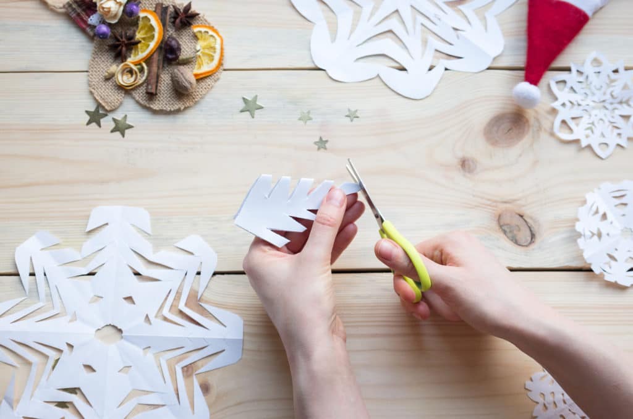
[INFO] the paper with cut notches near 282,206 major axis length (cm): 10.4
[INFO] true length of the scissors (cm): 12.1
[INFO] Distance (the paper with cut notches near 282,206, the dried orange slice near 208,50) (cm): 17.9
